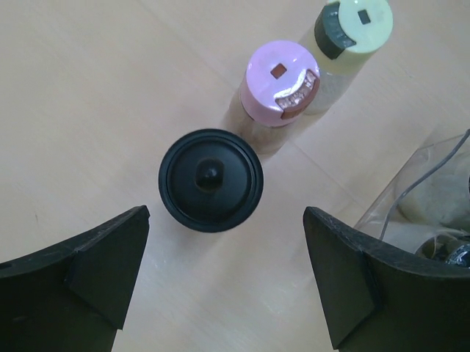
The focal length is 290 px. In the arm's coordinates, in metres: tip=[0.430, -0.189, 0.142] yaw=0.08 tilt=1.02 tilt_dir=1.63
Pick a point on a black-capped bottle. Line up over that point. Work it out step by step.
Black-capped bottle: pixel (211, 180)
Going straight down, the gripper lands at: (225, 211)
Offset right in the picture ~ -0.008 m
Offset up in the picture ~ 0.017 m
Picture right, in the arm's axes = (cos(yaw), sin(yaw)) = (cos(0.08), sin(0.08)) = (0.997, 0.080)
Picture up, in the arm's axes = (-sin(yaw), cos(yaw)) = (-0.080, 0.997)
Move = offset right * picture right + offset up * picture up = -0.008 * (0.997, 0.080) + 0.017 * (-0.080, 0.997) = (-0.009, 0.016) m
Goal = tip + move = (0.430, -0.189) + (-0.009, 0.016) = (0.421, -0.173) m
Length of the move = sqrt((-0.009)**2 + 0.016**2) = 0.018 m
Lined up before the move (within 0.02 m)? 0.018 < 0.02, so yes
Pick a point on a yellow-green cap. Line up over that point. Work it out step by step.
Yellow-green cap: pixel (354, 25)
Going straight down, the gripper lands at: (225, 211)
Offset right in the picture ~ 0.080 m
Offset up in the picture ~ 0.115 m
Picture right, in the arm's axes = (cos(yaw), sin(yaw)) = (cos(0.08), sin(0.08)) = (0.997, 0.080)
Picture up, in the arm's axes = (-sin(yaw), cos(yaw)) = (-0.080, 0.997)
Move = offset right * picture right + offset up * picture up = 0.080 * (0.997, 0.080) + 0.115 * (-0.080, 0.997) = (0.071, 0.121) m
Goal = tip + move = (0.430, -0.189) + (0.071, 0.121) = (0.501, -0.068) m
Length of the move = sqrt(0.071**2 + 0.121**2) = 0.140 m
Lined up before the move (within 0.02 m)? 0.140 >= 0.02, so no
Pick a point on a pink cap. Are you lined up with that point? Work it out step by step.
Pink cap: pixel (280, 82)
Going straight down, the gripper lands at: (225, 211)
Offset right in the picture ~ 0.033 m
Offset up in the picture ~ 0.077 m
Picture right, in the arm's axes = (cos(yaw), sin(yaw)) = (cos(0.08), sin(0.08)) = (0.997, 0.080)
Picture up, in the arm's axes = (-sin(yaw), cos(yaw)) = (-0.080, 0.997)
Move = offset right * picture right + offset up * picture up = 0.033 * (0.997, 0.080) + 0.077 * (-0.080, 0.997) = (0.027, 0.079) m
Goal = tip + move = (0.430, -0.189) + (0.027, 0.079) = (0.457, -0.110) m
Length of the move = sqrt(0.027**2 + 0.079**2) = 0.083 m
Lined up (within 0.02 m)? 0.083 >= 0.02, so no
